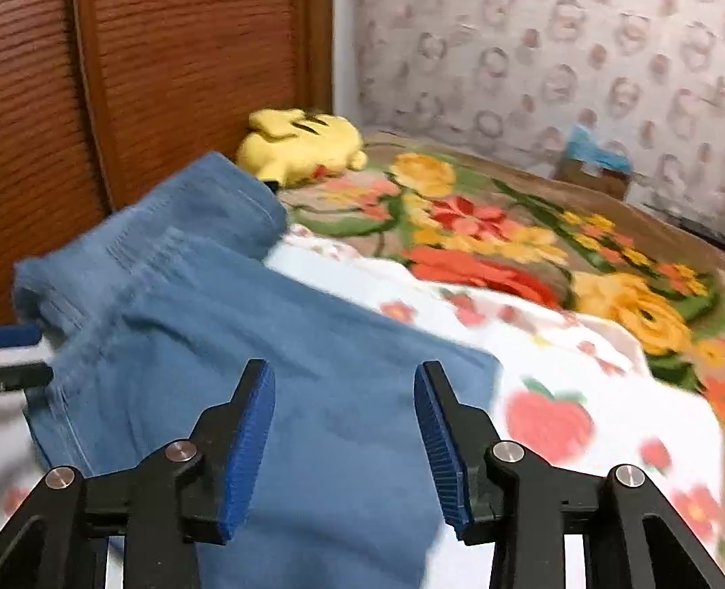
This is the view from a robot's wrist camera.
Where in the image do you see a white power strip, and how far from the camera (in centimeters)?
Not in the image
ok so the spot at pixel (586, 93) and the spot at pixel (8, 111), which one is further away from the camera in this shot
spot at pixel (586, 93)
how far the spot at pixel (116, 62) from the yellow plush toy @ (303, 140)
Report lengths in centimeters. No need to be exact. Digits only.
50
